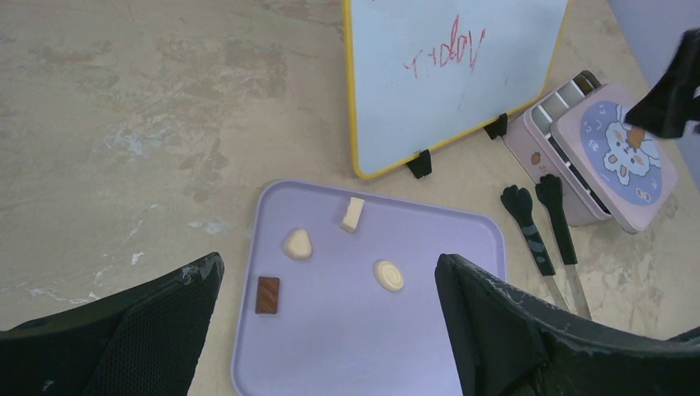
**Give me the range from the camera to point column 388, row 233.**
41.2 cm

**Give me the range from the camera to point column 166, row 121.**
37.3 cm

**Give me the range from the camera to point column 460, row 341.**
12.9 cm

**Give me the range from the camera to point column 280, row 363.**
33.7 cm

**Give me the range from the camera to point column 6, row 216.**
30.6 cm

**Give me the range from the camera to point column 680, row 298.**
53.9 cm

